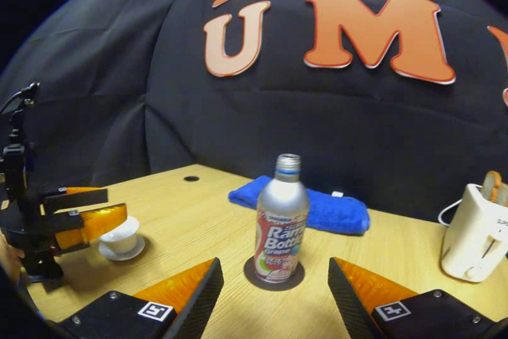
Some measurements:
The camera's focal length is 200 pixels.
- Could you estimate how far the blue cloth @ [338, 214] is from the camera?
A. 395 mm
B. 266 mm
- A.
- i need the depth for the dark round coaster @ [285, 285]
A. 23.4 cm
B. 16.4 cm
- A.
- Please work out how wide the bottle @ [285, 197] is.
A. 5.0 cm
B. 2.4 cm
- A.
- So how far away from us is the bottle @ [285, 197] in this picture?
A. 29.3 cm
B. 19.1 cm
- B.
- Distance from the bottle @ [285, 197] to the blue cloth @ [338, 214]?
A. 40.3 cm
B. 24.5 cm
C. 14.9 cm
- B.
